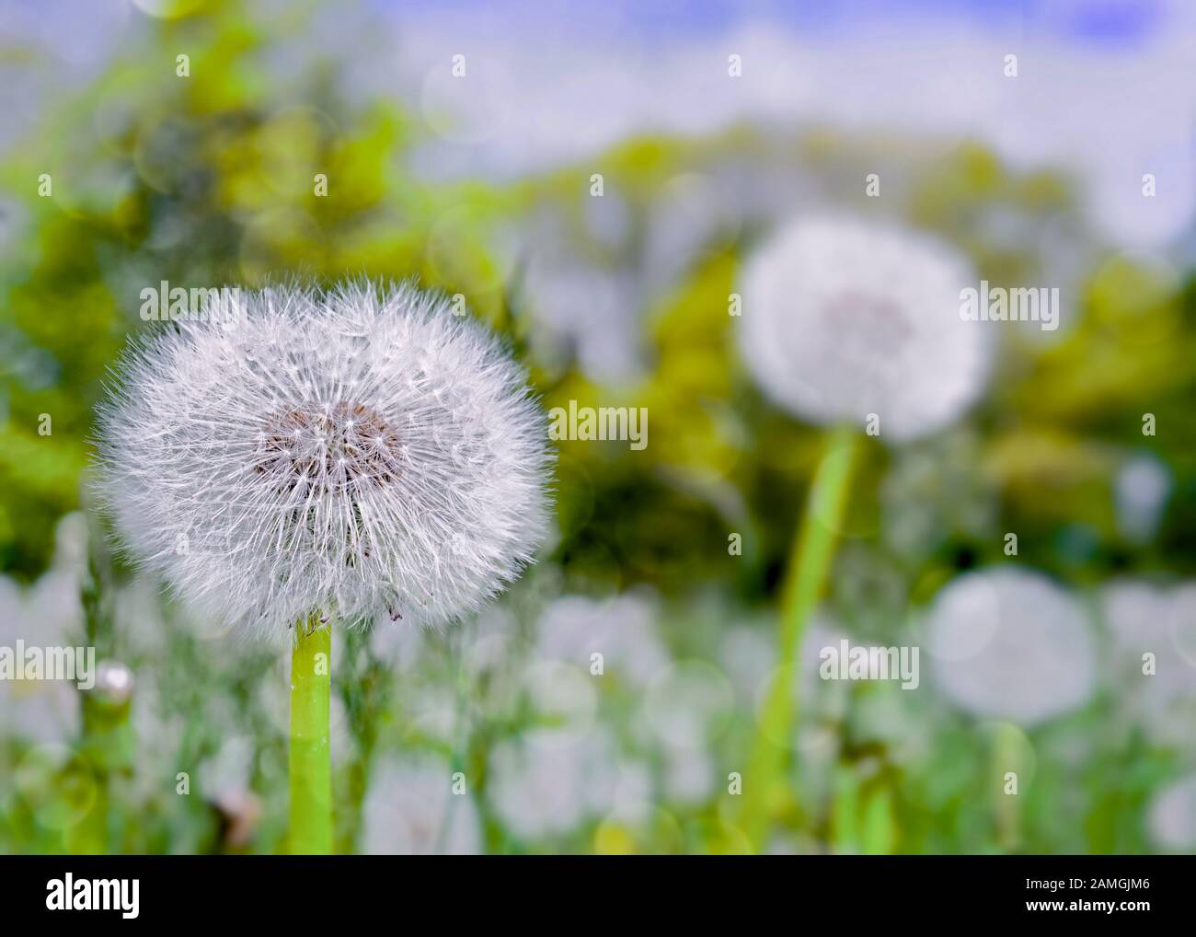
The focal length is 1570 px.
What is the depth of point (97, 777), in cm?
24.7
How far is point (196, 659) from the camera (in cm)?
24.3
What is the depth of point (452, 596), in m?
0.194
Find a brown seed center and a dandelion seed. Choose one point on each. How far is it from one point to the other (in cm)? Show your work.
Brown seed center: pixel (329, 447), depth ≈ 18.5 cm
Dandelion seed: pixel (327, 458), depth ≈ 18.5 cm
Gap in the image plane ≈ 0.1 cm
Depth gap = 18.5 - 18.5 = 0.0 cm
Distance = sqrt(gap in the image plane^2 + depth gap^2) = sqrt(0.1^2 + 0.0^2) = 0.1 cm
